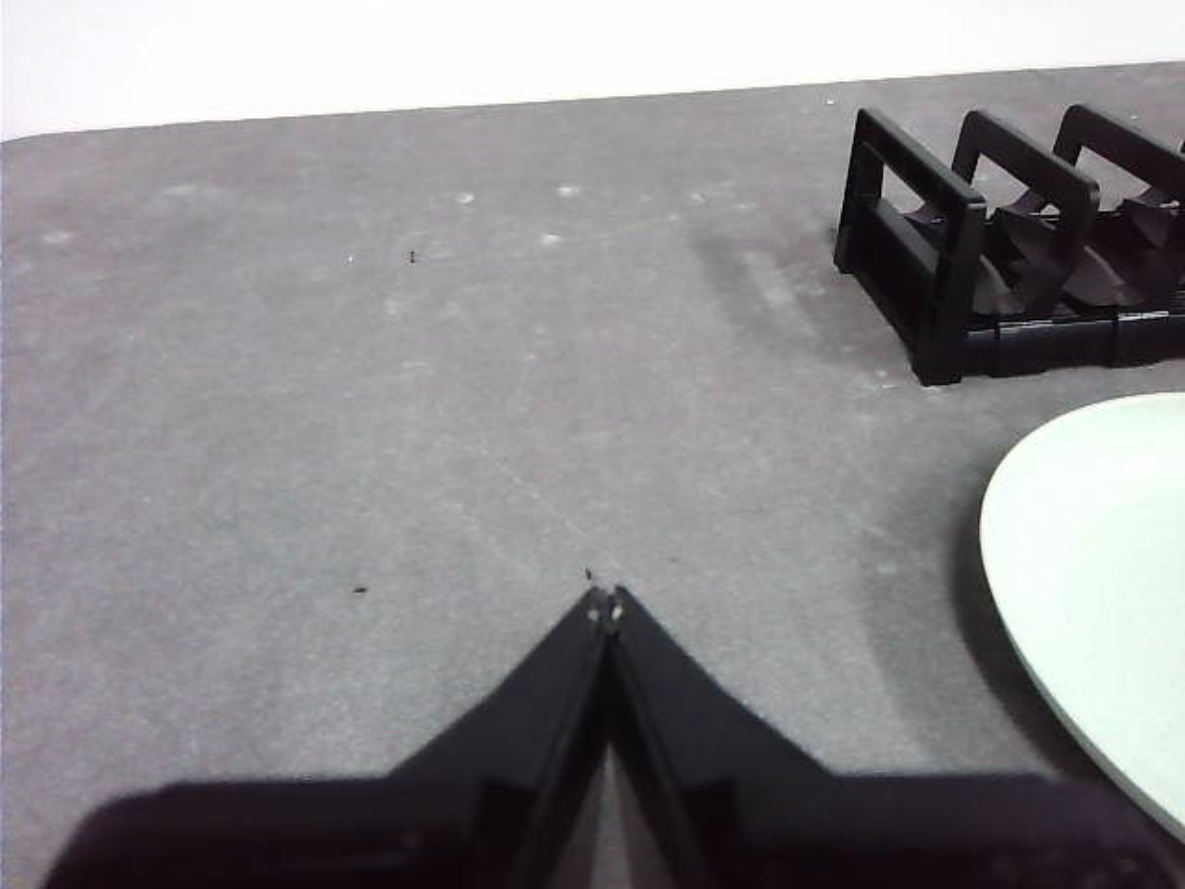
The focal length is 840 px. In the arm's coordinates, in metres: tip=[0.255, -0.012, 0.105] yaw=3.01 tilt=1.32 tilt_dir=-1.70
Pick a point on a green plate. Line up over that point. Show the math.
Green plate: pixel (1102, 584)
Going straight down, the gripper lands: below the picture
Error right in the picture ≈ 0.145 m
Error up in the picture ≈ 0.088 m
Picture right, in the arm's axes = (cos(yaw), sin(yaw)) = (cos(3.01), sin(3.01)) = (-0.991, 0.131)
Picture up, in the arm's axes = (-sin(yaw), cos(yaw)) = (-0.131, -0.991)
Move = error right × picture right + error up × picture up = 0.145 × (-0.991, 0.131) + 0.088 × (-0.131, -0.991) = (-0.155, -0.068) m
Target = tip + move = (0.255, -0.012) + (-0.155, -0.068) = (0.100, -0.080) m
Distance to move = √((-0.155)² + (-0.068)²) = 0.169 m
Lined up before moving (within 0.02 m)? 0.169 ≥ 0.02, so no
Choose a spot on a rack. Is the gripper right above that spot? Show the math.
Rack: pixel (1000, 243)
Going straight down, the gripper lands: below the picture
Error right in the picture ≈ 0.176 m
Error up in the picture ≈ 0.270 m
Picture right, in the arm's axes = (cos(yaw), sin(yaw)) = (cos(3.01), sin(3.01)) = (-0.991, 0.131)
Picture up, in the arm's axes = (-sin(yaw), cos(yaw)) = (-0.131, -0.991)
Move = error right × picture right + error up × picture up = 0.176 × (-0.991, 0.131) + 0.270 × (-0.131, -0.991) = (-0.210, -0.245) m
Target = tip + move = (0.255, -0.012) + (-0.210, -0.245) = (0.045, -0.257) m
Distance to move = √((-0.210)² + (-0.245)²) = 0.323 m
Lined up (within 0.02 m)? 0.323 ≥ 0.02, so no
